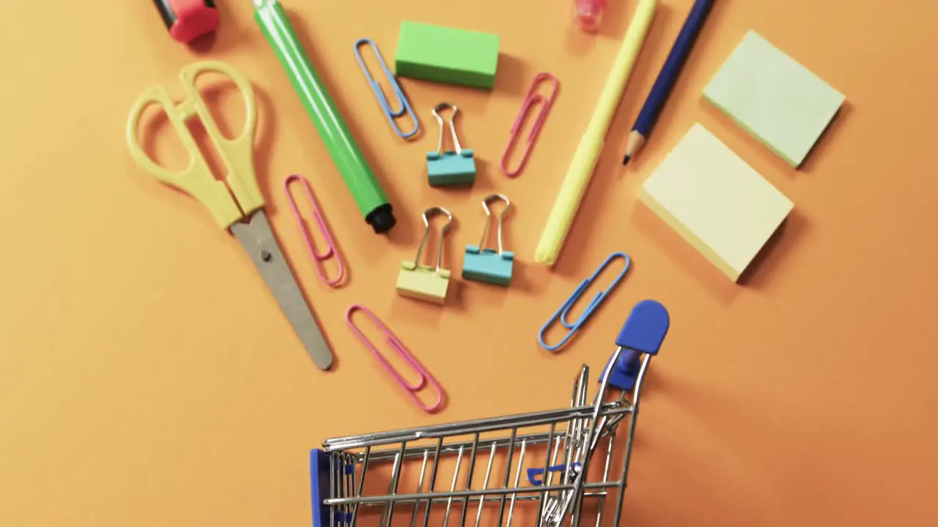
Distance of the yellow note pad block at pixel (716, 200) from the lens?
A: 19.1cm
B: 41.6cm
B
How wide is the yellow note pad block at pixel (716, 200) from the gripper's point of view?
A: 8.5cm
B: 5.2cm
B
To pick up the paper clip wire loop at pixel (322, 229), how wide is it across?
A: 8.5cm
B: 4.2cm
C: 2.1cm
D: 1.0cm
D
